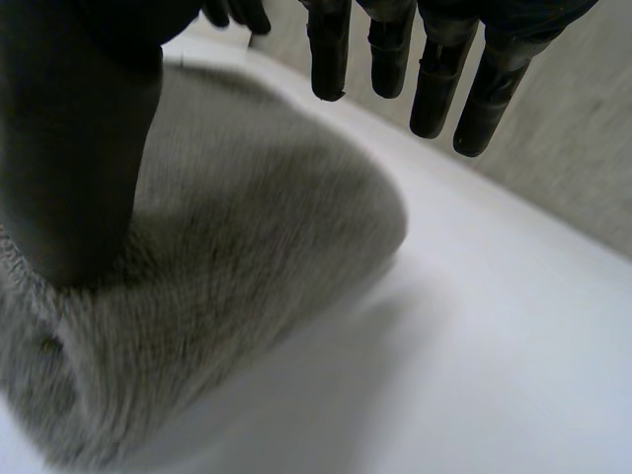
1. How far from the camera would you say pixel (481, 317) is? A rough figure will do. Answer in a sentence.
It's 27cm away.
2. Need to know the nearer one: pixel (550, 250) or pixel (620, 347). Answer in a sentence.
Pixel (620, 347) is in front.
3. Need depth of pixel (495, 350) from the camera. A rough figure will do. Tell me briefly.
Somewhere near 25cm.
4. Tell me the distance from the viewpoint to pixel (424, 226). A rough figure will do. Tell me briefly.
Looks like 36cm.
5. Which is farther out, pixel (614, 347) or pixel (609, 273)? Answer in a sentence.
The more distant is pixel (609, 273).
